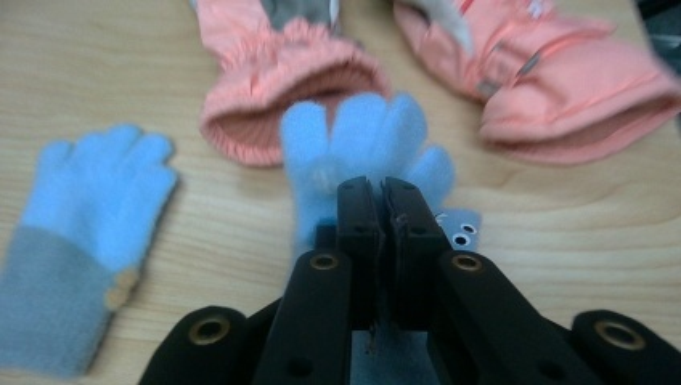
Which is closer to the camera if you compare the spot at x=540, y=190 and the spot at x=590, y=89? spot at x=590, y=89
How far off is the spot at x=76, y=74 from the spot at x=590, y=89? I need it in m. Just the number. 0.317
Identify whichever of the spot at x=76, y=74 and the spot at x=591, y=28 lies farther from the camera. spot at x=76, y=74
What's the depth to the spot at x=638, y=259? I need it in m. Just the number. 0.164
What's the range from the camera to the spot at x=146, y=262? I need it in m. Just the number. 0.175
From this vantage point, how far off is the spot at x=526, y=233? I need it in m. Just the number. 0.173
